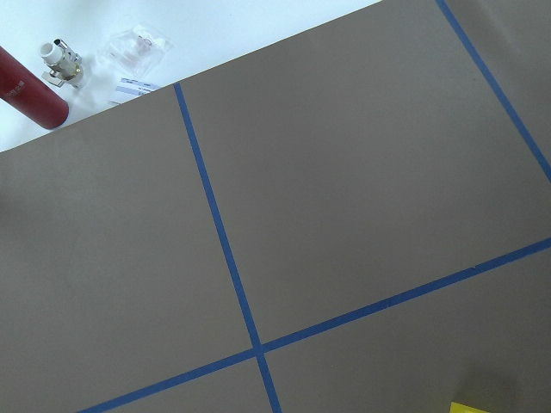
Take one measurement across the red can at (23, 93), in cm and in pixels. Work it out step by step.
Real size ≈ 5.7 cm
Edges: (13, 106), (37, 77)
Size in pixels = sqrt((37 - 13)^2 + (106 - 77)^2) = 38 px
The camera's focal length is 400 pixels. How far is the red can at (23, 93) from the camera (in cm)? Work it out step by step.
Distance = focal length * real size / size in pixels = 400 * 5.7 / 38 = 60.0 cm
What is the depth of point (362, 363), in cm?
45.5
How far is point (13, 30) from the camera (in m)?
0.76
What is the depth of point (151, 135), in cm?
58.3
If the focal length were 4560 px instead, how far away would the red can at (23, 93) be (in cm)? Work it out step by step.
Distance = focal length * real size / size in pixels = 4560 * 5.7 / 38 = 684.0 cm
